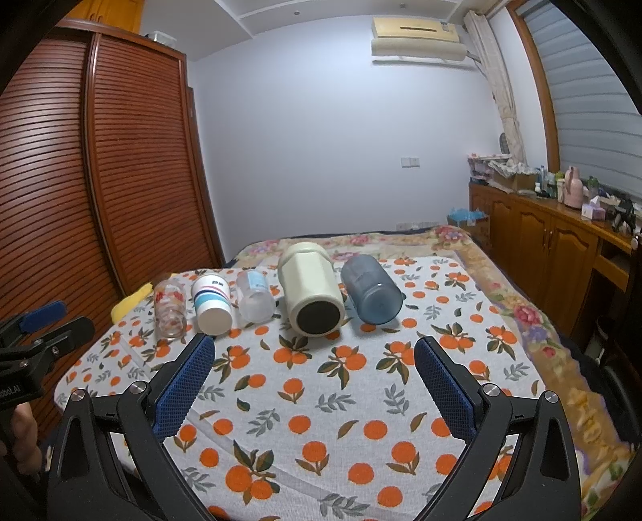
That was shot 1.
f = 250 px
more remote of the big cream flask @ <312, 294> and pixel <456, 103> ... Pixel <456, 103>
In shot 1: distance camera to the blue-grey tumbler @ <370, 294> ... 29 cm
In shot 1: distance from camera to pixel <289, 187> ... 219 cm
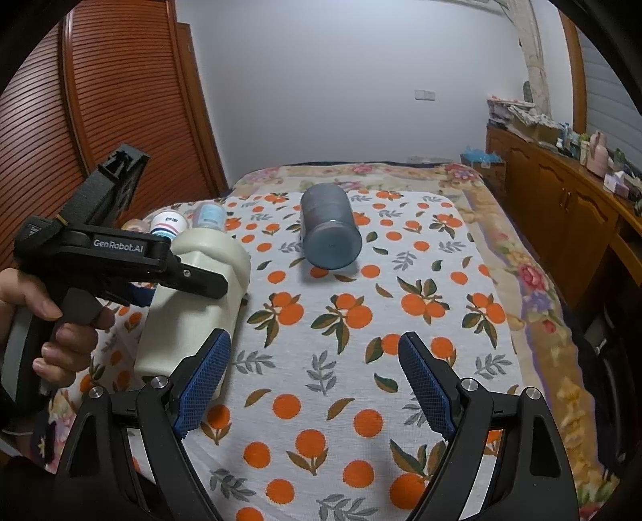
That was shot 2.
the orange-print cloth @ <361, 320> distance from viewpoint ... 22 cm
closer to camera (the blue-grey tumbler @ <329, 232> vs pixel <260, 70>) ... The blue-grey tumbler @ <329, 232>
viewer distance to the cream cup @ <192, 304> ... 16 cm
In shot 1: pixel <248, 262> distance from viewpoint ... 129 cm
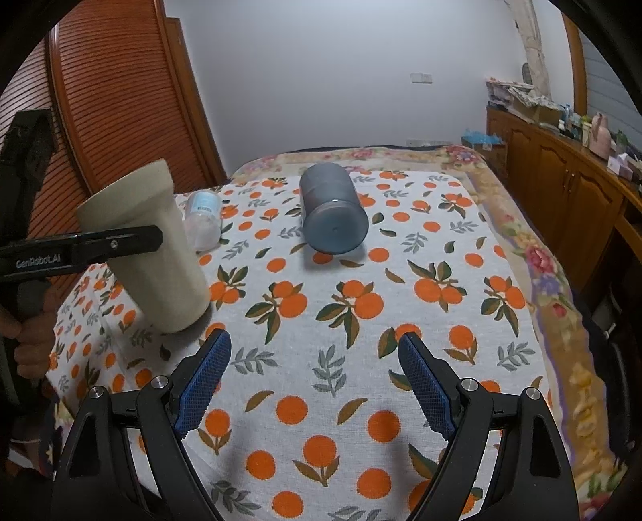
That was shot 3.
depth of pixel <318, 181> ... 25 cm
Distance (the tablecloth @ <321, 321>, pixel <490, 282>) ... 16 cm
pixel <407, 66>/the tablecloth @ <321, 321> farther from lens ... Pixel <407, 66>
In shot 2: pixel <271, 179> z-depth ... 127 cm
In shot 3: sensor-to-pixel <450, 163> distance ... 99 cm
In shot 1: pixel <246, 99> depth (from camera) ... 187 cm
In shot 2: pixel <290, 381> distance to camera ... 18 cm
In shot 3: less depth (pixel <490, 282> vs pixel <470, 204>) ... Pixel <490, 282>
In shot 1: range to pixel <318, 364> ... 27 cm
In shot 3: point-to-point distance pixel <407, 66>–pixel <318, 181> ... 200 cm
